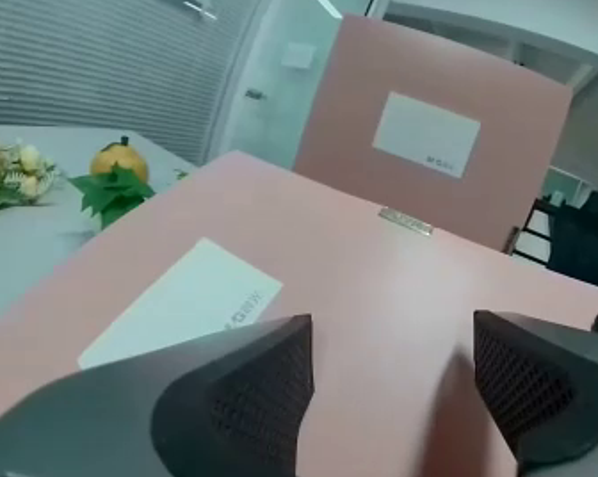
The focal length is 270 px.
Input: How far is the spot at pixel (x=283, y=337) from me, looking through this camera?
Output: That's 8.6cm.
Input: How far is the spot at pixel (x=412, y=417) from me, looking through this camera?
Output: That's 8.6cm.
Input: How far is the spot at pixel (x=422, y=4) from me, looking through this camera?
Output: That's 142.9cm.
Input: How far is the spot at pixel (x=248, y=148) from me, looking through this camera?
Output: That's 244.7cm.
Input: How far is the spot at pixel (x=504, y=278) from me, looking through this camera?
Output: That's 10.4cm.
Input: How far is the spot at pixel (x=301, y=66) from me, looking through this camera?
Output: That's 197.5cm.
